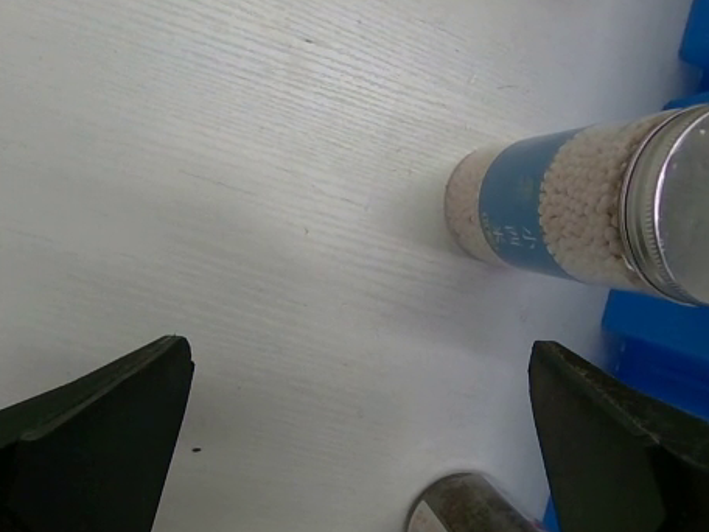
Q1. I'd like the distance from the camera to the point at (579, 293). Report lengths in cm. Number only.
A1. 32.3

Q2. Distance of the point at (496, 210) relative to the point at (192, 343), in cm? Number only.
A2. 14.7

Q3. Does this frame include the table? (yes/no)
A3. Yes

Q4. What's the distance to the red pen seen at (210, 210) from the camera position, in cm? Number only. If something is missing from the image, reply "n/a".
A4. n/a

